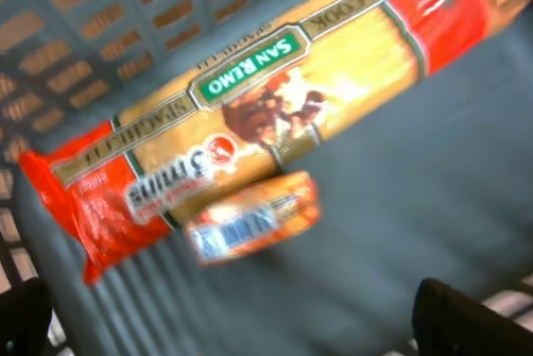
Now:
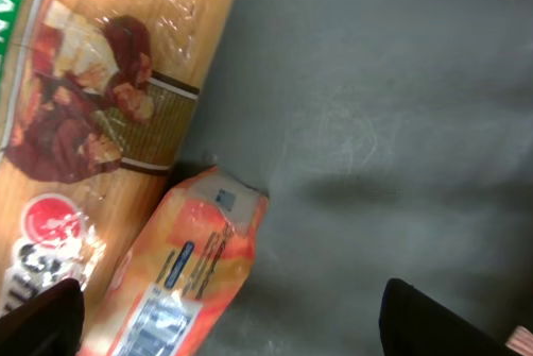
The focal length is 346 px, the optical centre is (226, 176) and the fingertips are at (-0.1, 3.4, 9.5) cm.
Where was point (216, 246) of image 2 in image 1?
[303, 205]
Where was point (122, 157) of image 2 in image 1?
[272, 146]
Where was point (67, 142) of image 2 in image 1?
[256, 122]
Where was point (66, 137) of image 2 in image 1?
[257, 120]
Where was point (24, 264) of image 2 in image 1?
[192, 159]
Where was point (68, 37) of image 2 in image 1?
[291, 83]
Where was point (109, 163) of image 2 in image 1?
[266, 144]
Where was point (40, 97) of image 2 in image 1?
[260, 96]
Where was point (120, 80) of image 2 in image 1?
[298, 115]
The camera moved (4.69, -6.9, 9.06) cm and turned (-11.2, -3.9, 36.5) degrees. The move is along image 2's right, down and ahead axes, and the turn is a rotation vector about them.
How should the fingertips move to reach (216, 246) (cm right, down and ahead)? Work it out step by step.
In image 1: (303, 205)
Lens distortion: small
Corrected for the turn = (303, 205) rotated by (11.2, 3.9, -36.5) degrees = (309, 81)
Shift in y = 81 - 246 = -165 px
Pixels from centre = 81 - 176 = -95 px
Depth = (focal length · move down - pixels from centre · move ahead) / shift = (346 · (-6.9) - (-95) · 9.06) / (-165) = (-2387.4 - (-860.7)) / (-165) = -1526.7 / (-165) = 9.3 cm
Right of the camera = (x - centre x) · depth / focal length = (216 - 226) · 9.3 / 346 = -0.3 cm
Down from the camera = (y - centre y) · depth / focal length = (246 - 176) · 9.3 / 346 = 1.9 cm
From the fingertips = (right, down, depth) - fingertips = (-0.3, 1.9, 9.3) - (-0.1, 3.4, 9.5) = (-0.2, -1.5, -0.2) cm
Is that point where the fingertips would close? maybe
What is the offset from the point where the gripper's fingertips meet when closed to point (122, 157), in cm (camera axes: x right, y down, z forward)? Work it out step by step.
In image 1: (272, 146)
Lens distortion: small
Corrected for the turn = (272, 146) rotated by (11.2, 3.9, -36.5) degrees = (247, 49)
Shift in x = 247 - 122 = 125 px
Pixels from centre = 247 - 226 = 21 px
Depth = (focal length · move right - pixels from centre · move ahead) / shift = (346 · 4.69 - 21 · 9.06) / 125 = (1622.74 - 190.26) / 125 = 1432.48 / 125 = 11.5 cm
Right of the camera = (x - centre x) · depth / focal length = (122 - 226) · 11.5 / 346 = -3.5 cm
Down from the camera = (y - centre y) · depth / focal length = (157 - 176) · 11.5 / 346 = -0.6 cm
From the fingertips = (right, down, depth) - fingertips = (-3.5, -0.6, 11.5) - (-0.1, 3.4, 9.5) = (-3.4, -4.0, 2.0) cm
Is that point where the fingertips would close? no
